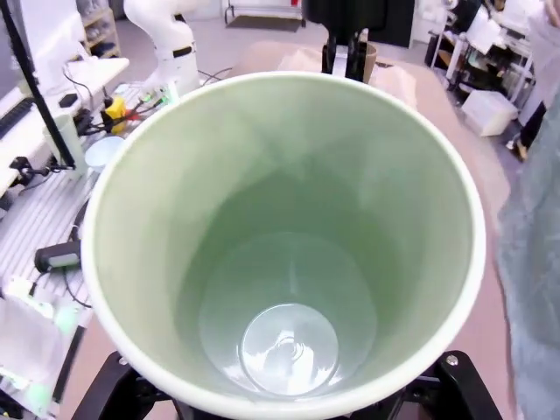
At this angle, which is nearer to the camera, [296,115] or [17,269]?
[296,115]

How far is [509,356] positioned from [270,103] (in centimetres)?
46.0

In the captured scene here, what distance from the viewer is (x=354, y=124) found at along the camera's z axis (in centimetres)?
10.9

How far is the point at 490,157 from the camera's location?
206.9 centimetres

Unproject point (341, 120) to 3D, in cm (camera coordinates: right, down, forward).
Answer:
(2.1, -3.5, 11.0)

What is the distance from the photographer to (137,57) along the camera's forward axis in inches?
112.33

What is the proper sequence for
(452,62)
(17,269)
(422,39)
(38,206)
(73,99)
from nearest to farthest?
1. (17,269)
2. (38,206)
3. (73,99)
4. (452,62)
5. (422,39)

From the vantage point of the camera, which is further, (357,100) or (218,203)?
(218,203)

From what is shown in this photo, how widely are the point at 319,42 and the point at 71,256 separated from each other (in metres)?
3.418

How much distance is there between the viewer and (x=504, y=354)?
33.9 cm

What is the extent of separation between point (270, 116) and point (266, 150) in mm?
14

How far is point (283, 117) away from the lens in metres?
0.115

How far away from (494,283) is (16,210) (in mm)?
1075

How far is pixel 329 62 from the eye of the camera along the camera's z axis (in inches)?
9.08

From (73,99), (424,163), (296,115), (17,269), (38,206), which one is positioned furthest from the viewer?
(73,99)

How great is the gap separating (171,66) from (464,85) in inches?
111.41

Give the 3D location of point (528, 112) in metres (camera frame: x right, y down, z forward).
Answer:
(2.358, -1.011, 2.287)

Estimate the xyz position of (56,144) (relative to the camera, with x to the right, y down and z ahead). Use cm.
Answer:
(-50.2, -16.0, 56.2)

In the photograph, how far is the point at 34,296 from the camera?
0.468 meters

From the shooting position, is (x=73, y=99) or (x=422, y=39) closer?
(x=73, y=99)

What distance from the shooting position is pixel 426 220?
96mm

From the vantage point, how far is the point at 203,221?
5.02 inches

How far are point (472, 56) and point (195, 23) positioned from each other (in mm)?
3339
